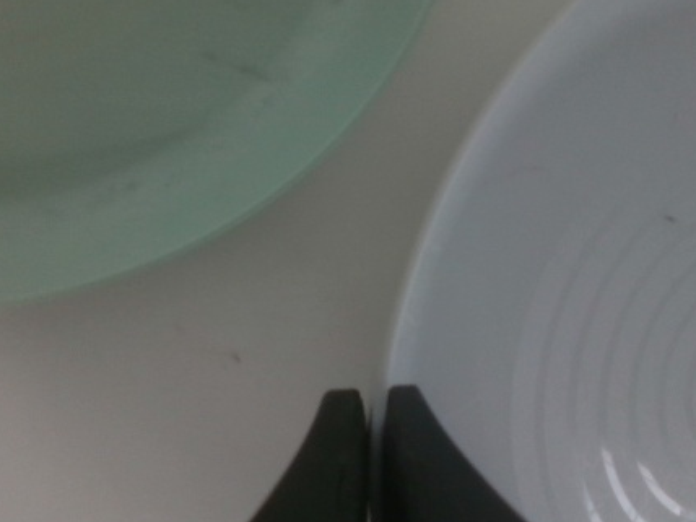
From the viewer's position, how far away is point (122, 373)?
15.1 centimetres

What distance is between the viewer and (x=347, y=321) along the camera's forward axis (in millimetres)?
170

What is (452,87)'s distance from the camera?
17.9 centimetres

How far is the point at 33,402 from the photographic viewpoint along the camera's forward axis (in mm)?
145

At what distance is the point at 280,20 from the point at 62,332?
0.268 ft

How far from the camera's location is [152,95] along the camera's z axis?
15.7cm

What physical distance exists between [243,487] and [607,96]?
110 millimetres

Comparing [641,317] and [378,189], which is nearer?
[641,317]

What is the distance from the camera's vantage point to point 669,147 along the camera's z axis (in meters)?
0.142

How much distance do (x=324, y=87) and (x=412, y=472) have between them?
0.331 feet

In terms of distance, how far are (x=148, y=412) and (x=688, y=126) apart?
122mm

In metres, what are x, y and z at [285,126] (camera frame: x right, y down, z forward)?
(-0.014, -0.030, 0.162)

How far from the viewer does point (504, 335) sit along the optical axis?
13.8 centimetres

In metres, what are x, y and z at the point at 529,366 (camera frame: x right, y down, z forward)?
(0.035, 0.020, 0.140)

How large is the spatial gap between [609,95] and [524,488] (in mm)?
76

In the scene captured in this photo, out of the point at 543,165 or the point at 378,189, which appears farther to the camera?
the point at 378,189

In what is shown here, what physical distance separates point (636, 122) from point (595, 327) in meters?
0.040

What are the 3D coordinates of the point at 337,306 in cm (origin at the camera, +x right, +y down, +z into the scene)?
(-0.2, 1.0, 16.9)

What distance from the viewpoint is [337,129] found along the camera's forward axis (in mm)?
165

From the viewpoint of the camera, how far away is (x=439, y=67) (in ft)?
0.584
